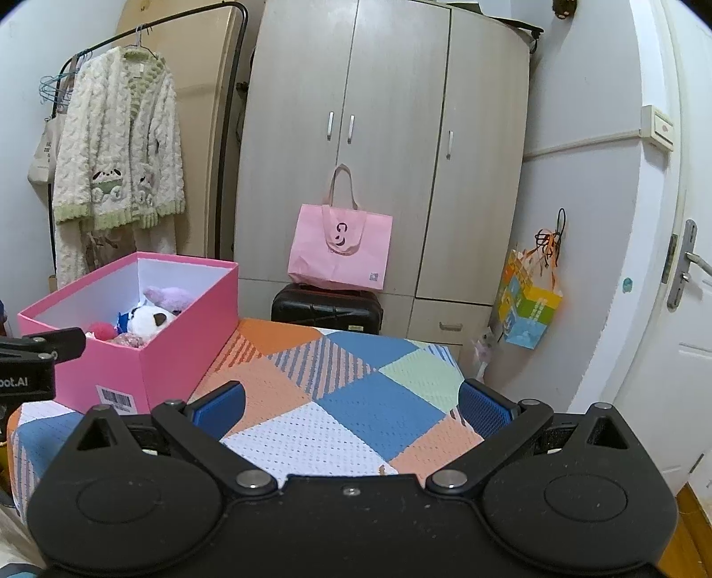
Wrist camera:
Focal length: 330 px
whether the tall light-wood wardrobe at pixel (x=387, y=147) is farther from the viewer than the colourful gift bag at pixel (x=527, y=311)
Answer yes or no.
Answer:
yes
Camera distance of the pink tote bag at pixel (x=340, y=248)? Answer in a sentence.
Answer:
The depth is 108.3 centimeters.
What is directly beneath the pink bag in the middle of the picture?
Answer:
A black suitcase
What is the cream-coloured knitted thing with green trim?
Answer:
A cardigan
Could you check if pixel (x=524, y=144) is closer to the camera than 60 centimeters? Answer yes or no.
Answer:
no
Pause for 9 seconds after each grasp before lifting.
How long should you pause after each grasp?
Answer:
9 seconds
closer one? the patchwork bedspread at pixel (x=356, y=400) / the black suitcase at pixel (x=327, y=308)
Answer in a sentence.
Answer:
It looks like the patchwork bedspread is nearer.
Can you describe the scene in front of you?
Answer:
I'm looking over a surface with a colourful patchwork cover, with an open pink box of soft toys on the left. Behind it are a tall pale wardrobe with a pink bag in front of it, and a rack with clothes hanging on it. A colourful bag hangs on the wall to the right, near a white door.
